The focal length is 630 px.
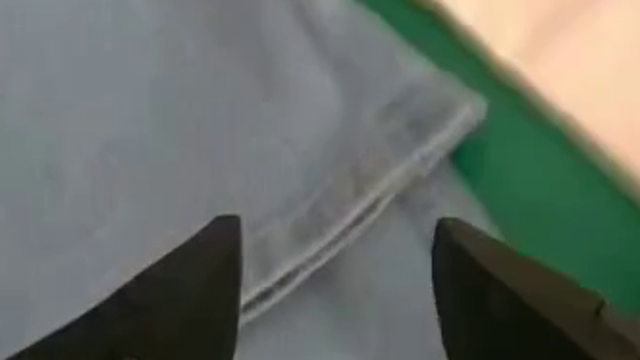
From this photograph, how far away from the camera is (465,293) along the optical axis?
0.316 ft

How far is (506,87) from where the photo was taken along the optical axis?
19.6 cm

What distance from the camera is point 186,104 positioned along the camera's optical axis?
0.741ft

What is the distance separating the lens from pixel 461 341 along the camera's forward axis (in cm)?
9.9

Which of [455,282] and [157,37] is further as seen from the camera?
[157,37]

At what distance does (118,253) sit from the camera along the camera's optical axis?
217 millimetres

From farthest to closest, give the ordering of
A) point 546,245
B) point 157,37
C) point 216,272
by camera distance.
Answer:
point 157,37 > point 546,245 > point 216,272

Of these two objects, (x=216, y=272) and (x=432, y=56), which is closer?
(x=216, y=272)

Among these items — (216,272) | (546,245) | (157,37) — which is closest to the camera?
(216,272)

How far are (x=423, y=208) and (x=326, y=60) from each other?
6.1 cm

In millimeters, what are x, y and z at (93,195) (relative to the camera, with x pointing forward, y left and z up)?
(227, 84, -6)

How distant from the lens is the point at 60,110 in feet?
0.79

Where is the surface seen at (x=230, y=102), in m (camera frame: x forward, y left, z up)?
(0.221, 0.032, 0.028)

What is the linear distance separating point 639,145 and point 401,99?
6.9 centimetres

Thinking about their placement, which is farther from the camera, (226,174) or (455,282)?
(226,174)

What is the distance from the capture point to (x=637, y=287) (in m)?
0.17

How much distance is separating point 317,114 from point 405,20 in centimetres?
4.4

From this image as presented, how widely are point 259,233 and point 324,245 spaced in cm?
2.3

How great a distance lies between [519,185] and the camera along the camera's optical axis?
0.19 m

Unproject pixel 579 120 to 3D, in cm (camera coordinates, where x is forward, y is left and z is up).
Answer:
(18.7, -7.6, 1.8)

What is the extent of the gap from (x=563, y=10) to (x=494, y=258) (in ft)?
0.43

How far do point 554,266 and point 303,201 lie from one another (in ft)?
0.25

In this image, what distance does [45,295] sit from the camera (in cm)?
22.1
